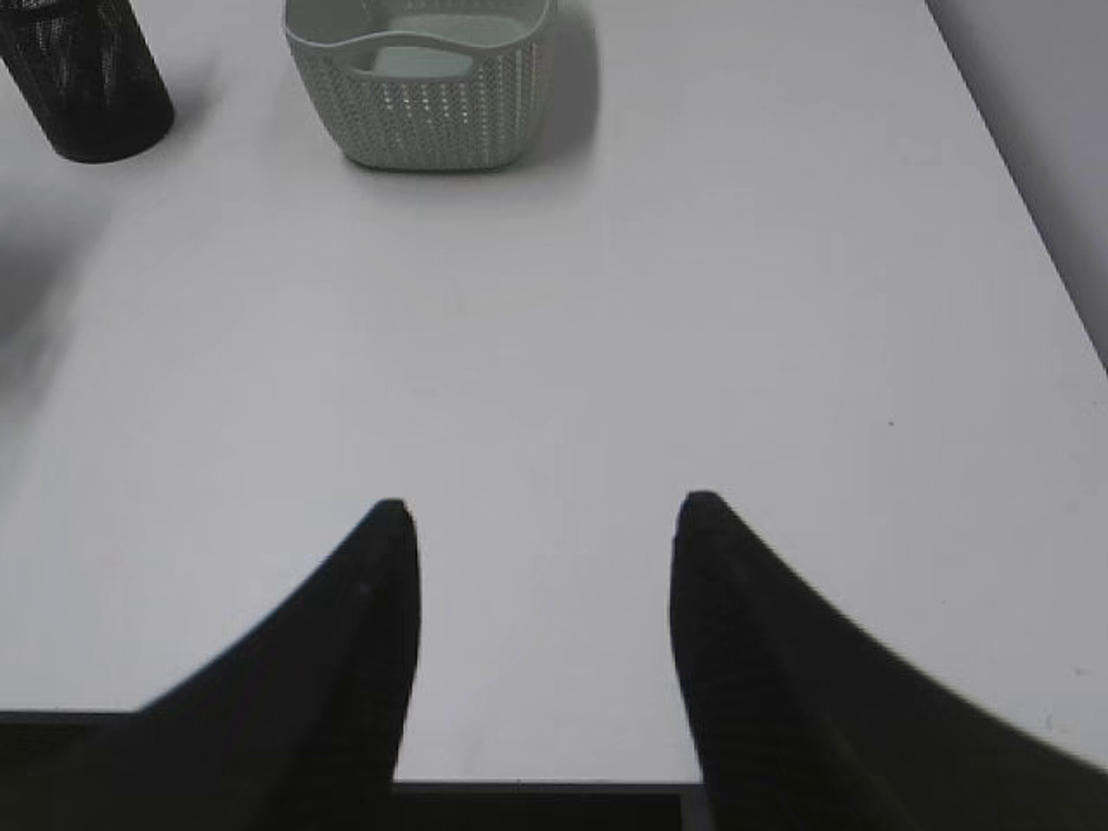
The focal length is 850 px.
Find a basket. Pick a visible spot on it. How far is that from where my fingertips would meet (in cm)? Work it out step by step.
Where the fingertips would meet: at (549, 562), depth: about 12.1 cm
Basket: at (421, 85), depth: about 45.6 cm
Ahead = object depth - fingertip depth = 45.6 - 12.1 = 33.5 cm
Right of the fingertips: about -7.2 cm
Down from the fingertips: about -18.5 cm
Straight-line distance = sqrt(ahead^2 + right^2 + down^2) = sqrt(33.5^2 + (-7.2)^2 + (-18.5)^2) = 38.9 cm
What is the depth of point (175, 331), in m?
0.435
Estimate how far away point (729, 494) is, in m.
0.366
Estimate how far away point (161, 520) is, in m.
0.365
